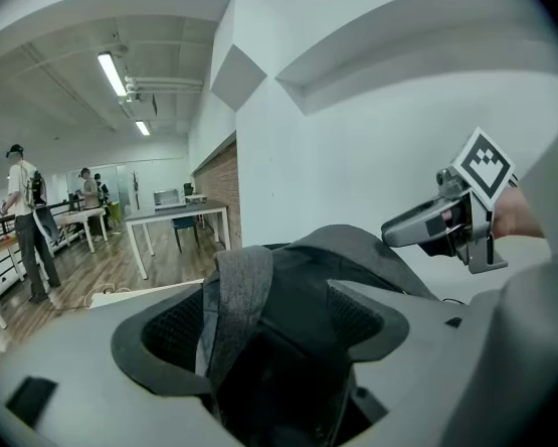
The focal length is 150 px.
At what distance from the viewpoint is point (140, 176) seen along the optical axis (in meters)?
4.06

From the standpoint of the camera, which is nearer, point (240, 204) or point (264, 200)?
point (264, 200)

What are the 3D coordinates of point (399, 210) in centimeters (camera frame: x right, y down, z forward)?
(38.2, -3.3, 42.0)

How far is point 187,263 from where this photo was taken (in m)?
2.03

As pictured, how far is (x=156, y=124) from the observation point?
11.634 ft

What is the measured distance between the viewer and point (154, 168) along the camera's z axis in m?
4.28

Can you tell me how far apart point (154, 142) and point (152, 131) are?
40.8cm

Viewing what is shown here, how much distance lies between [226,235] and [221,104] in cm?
160.4

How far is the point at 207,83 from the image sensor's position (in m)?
1.64

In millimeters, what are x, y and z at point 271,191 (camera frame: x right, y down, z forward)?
(-28, -132, 623)

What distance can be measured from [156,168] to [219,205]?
463.6 cm

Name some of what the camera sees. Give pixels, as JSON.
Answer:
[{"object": "grey shoulder strap", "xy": [236, 297]}]

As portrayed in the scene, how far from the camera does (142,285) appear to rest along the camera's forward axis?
146.3 centimetres

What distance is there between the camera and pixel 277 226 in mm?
669

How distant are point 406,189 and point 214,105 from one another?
198.3 centimetres

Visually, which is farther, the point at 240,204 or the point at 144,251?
the point at 144,251

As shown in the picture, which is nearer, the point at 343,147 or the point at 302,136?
the point at 343,147

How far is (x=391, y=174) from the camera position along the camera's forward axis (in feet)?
1.35
